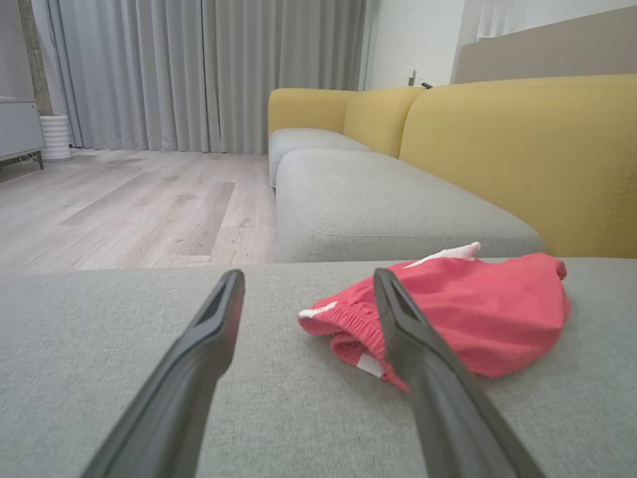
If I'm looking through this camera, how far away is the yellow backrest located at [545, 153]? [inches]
About 30.9 inches
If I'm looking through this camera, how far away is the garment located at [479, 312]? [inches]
About 9.5 inches
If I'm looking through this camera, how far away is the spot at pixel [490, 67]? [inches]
About 57.9 inches
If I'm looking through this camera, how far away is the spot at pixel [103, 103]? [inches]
About 122.1 inches
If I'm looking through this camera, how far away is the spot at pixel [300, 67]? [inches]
About 130.4 inches
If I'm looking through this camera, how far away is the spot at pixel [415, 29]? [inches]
About 84.8 inches
